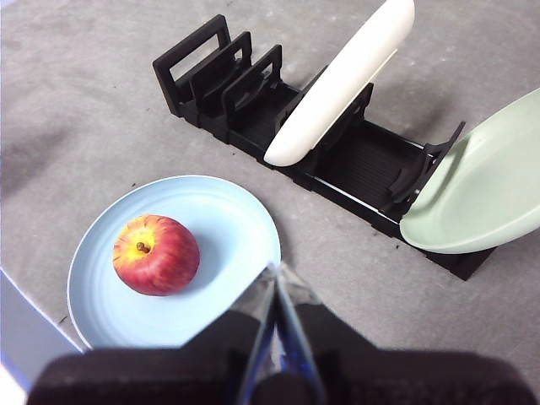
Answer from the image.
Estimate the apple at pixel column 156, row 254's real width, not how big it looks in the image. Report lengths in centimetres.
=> About 7.4 centimetres, judging by the image.
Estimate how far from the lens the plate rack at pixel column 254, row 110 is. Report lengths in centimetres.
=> The depth is 49.2 centimetres.
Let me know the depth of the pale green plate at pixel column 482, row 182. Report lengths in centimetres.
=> 36.0 centimetres from the camera.
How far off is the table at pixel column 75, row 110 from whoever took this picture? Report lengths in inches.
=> Estimated at 20.3 inches.
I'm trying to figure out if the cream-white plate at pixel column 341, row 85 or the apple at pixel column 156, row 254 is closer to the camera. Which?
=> The cream-white plate is closer to the camera.
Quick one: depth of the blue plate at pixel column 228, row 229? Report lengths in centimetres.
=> The depth is 39.6 centimetres.
